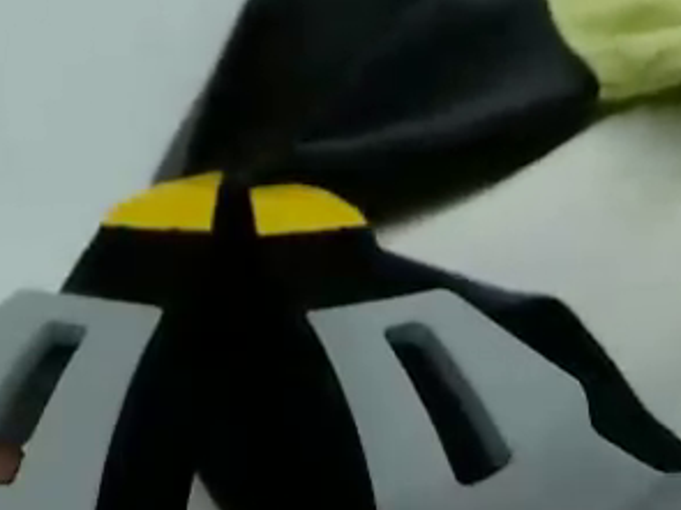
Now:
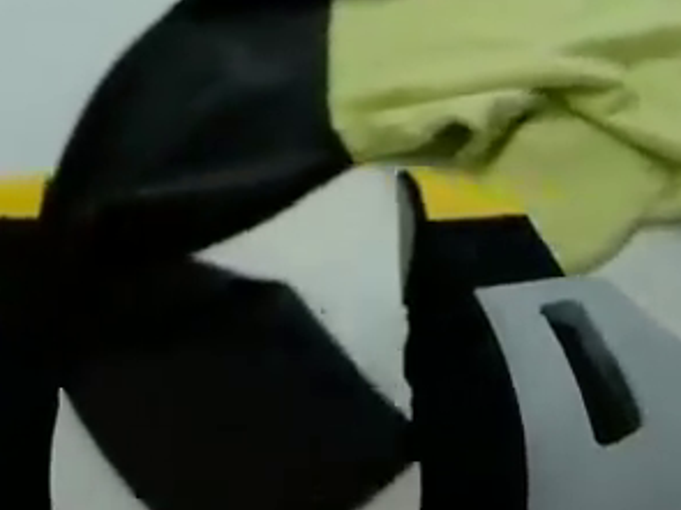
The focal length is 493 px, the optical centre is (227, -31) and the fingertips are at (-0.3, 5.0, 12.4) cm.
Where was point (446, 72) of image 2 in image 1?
out of view
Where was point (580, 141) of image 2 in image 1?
out of view
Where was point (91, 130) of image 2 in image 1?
[251, 41]
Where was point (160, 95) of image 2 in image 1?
[349, 2]
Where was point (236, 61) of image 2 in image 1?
out of view
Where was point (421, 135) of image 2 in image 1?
out of view
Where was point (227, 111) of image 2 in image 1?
[450, 22]
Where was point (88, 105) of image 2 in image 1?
[245, 12]
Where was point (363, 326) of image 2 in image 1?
[616, 332]
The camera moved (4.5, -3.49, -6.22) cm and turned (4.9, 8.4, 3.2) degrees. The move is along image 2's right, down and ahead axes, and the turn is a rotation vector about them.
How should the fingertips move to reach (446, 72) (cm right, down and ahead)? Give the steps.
Match in image 1: out of view, so can't triangulate
Depth: about 20.9 cm
Right of the camera: about 10.2 cm
Down from the camera: about 4.8 cm
Offset = (right, down, depth) - fingertips = (10.2, 4.8, 20.9) - (-0.3, 5.0, 12.4) = (10.5, -0.2, 8.5) cm
Between the fingers? no
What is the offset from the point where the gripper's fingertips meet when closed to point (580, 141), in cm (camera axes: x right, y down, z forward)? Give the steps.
Match in image 1: out of view, so can't triangulate
Depth: about 16.0 cm
Right of the camera: about 15.0 cm
Down from the camera: about 7.3 cm
Offset = (right, down, depth) - fingertips = (15.0, 7.3, 16.0) - (-0.3, 5.0, 12.4) = (15.3, 2.3, 3.6) cm
Between the fingers? no
